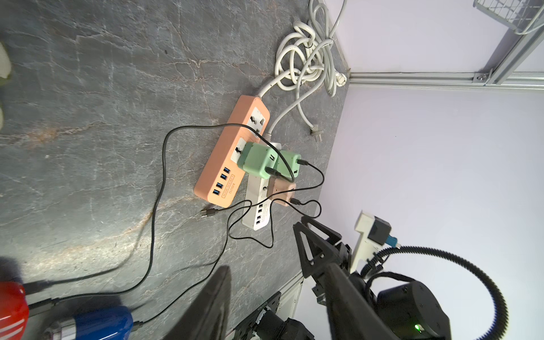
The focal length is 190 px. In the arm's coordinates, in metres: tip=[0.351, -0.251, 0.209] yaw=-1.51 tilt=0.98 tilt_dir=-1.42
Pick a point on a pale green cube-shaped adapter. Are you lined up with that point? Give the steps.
Pale green cube-shaped adapter: pixel (259, 156)
Spot straight below the gripper: (118, 178)
Error right in the image: about 0.141 m
Error up in the image: about -0.006 m (measured in the arm's xy plane; from this camera angle, the point appears above the landing spot)
Image right, in the arm's axes = (cos(yaw), sin(yaw)) = (cos(-1.51), sin(-1.51)) = (0.061, -0.998)
Image up, in the arm's axes = (-sin(yaw), cos(yaw)) = (0.998, 0.061)
Move = error right * image right + error up * image up = 0.141 * (0.061, -0.998) + (-0.006) * (0.998, 0.061) = (0.003, -0.141) m
Target = tip + move = (0.351, -0.251) + (0.003, -0.141) = (0.354, -0.392) m
Distance to move = sqrt(0.003^2 + (-0.141)^2) = 0.141 m
Lined up (within 0.02 m)? 0.141 >= 0.02, so no
